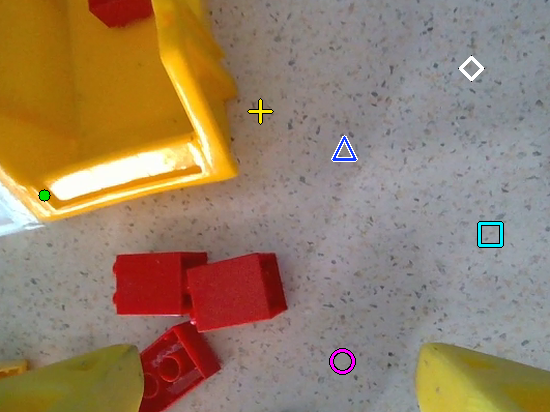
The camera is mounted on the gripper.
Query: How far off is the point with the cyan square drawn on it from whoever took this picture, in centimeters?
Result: 19.3 centimeters.
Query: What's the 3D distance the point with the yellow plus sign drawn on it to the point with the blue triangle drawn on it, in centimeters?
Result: 5.3 centimeters.
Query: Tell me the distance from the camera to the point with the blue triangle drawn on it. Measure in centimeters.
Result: 21.7 centimeters.
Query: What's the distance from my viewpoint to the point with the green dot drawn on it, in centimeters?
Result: 21.2 centimeters.
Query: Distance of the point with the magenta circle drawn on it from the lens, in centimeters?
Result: 20.5 centimeters.
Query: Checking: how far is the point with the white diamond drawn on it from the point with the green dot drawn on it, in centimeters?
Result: 23.0 centimeters.
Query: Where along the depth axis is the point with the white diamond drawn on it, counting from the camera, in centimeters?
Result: 20.4 centimeters.
